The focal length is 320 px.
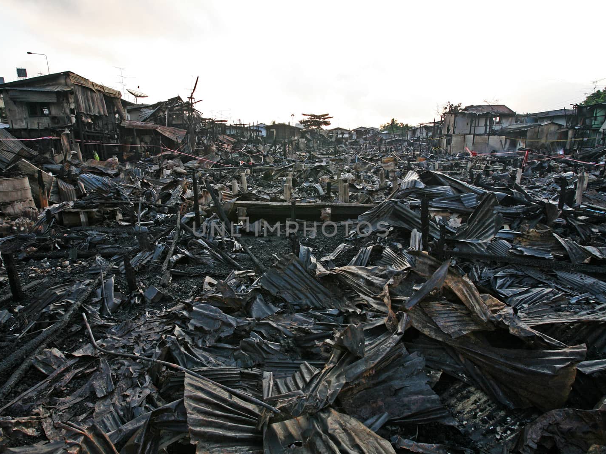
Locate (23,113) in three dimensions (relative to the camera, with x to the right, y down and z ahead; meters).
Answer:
(-18.66, -7.55, 20.60)

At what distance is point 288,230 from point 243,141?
3238cm

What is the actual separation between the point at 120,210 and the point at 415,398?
9583 millimetres

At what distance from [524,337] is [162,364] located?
3.24 meters

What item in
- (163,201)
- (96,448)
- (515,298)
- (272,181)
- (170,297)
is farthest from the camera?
(272,181)

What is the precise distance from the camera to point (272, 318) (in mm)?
3821

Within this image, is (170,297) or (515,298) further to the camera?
(170,297)

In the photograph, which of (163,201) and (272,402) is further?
(163,201)

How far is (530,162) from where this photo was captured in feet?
68.6

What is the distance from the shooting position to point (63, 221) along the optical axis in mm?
8773

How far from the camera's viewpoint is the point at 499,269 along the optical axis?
16.1 feet

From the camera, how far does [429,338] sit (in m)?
3.02

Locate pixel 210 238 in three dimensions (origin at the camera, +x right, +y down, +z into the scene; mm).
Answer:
(-2219, 285, 7567)

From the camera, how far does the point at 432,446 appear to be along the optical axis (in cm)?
226

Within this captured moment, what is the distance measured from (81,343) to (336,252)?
4.36 metres

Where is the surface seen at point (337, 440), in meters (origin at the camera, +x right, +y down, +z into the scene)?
(0.22, 1.42, 2.14)

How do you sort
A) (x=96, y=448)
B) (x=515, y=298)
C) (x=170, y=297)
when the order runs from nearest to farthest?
(x=96, y=448)
(x=515, y=298)
(x=170, y=297)

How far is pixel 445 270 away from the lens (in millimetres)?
3101

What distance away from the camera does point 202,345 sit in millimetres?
3427

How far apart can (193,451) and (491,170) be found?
19813mm

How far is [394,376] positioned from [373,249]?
340 cm

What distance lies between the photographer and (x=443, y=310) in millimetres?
3084

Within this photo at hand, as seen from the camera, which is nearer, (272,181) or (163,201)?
(163,201)
